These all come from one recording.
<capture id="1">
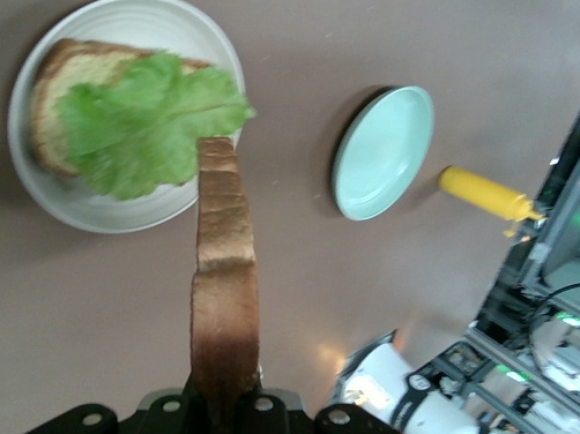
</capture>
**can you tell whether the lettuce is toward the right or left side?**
Left.

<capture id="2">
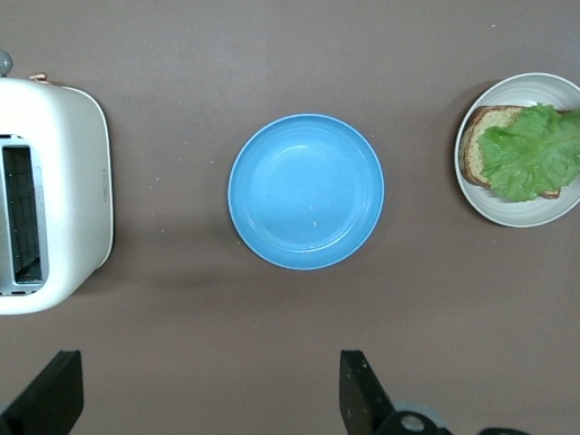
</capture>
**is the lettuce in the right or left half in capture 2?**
Right.

